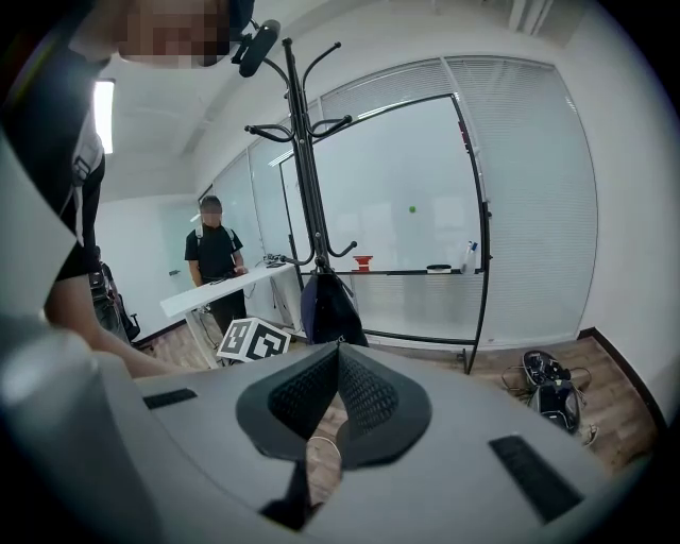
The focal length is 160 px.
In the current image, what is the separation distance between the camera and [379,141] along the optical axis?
67.9 cm

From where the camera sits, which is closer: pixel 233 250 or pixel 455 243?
pixel 455 243

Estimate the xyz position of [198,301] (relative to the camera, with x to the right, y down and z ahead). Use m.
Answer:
(-0.770, 0.178, 0.687)

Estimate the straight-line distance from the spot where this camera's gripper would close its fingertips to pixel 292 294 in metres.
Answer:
1.570

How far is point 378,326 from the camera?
4.502 ft

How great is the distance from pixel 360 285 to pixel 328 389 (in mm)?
1270

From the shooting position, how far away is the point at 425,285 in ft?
3.519

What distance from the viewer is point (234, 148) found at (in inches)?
64.29

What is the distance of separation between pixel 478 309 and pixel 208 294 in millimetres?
1775

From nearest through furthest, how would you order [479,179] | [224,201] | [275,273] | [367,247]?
[479,179]
[367,247]
[275,273]
[224,201]

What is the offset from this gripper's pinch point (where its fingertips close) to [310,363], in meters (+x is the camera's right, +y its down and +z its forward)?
(-0.009, -0.002, -0.029)

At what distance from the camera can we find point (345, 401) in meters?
0.083

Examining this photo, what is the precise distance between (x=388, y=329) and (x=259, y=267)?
1.321m

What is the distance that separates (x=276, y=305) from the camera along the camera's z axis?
5.953 ft

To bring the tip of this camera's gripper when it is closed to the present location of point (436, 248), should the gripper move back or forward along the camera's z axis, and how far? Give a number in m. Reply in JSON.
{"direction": "forward", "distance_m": 0.595}

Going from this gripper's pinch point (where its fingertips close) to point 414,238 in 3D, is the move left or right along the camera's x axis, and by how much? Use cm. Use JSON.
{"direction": "right", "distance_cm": 37.1}

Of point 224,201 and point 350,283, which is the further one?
point 224,201

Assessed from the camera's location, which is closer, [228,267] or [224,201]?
[228,267]

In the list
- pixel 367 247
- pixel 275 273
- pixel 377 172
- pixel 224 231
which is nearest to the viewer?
pixel 377 172

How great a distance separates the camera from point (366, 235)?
0.869 m

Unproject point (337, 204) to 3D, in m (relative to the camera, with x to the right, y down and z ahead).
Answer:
(-0.021, -0.374, 0.901)

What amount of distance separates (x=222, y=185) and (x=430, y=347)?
3.339m

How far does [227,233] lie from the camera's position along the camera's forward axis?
1301mm

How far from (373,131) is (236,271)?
4.553 feet

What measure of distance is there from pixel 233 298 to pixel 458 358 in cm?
199.7

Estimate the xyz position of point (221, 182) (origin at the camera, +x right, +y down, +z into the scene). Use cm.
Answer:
(-185.3, -133.8, 197.2)

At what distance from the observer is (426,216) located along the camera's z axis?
0.686 m
